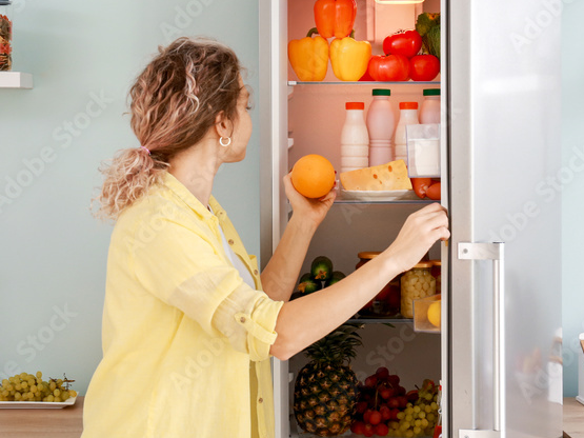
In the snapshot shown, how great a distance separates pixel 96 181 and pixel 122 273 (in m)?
0.87

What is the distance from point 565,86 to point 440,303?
0.90 meters

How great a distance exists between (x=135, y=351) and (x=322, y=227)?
2.68 ft

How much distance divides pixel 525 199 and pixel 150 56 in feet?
3.62

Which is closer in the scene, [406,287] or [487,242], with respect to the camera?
[487,242]

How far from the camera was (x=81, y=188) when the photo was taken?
8.09 feet

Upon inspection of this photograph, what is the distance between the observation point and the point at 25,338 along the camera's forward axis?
2.49 metres

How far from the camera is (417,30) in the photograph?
2.16 metres

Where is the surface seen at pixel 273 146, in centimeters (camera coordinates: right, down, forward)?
(-4, -16, 202)

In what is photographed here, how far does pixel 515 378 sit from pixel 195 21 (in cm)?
127

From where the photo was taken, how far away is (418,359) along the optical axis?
2.37 meters

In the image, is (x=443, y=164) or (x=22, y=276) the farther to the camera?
(x=22, y=276)

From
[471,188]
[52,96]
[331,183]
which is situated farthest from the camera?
[52,96]

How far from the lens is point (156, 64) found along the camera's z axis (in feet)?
5.68

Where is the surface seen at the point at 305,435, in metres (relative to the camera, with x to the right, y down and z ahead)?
(0.03, 0.52, 2.19)

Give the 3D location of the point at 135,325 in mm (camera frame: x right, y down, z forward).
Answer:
(-287, 195, 1648)

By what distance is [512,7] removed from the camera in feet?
5.66

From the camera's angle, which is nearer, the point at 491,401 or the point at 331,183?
the point at 491,401

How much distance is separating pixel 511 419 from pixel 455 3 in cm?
81

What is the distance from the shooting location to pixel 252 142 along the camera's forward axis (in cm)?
245

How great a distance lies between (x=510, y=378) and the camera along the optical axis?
179 cm

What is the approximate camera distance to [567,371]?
2.51m

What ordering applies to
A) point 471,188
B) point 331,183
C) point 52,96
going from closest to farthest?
point 471,188 < point 331,183 < point 52,96
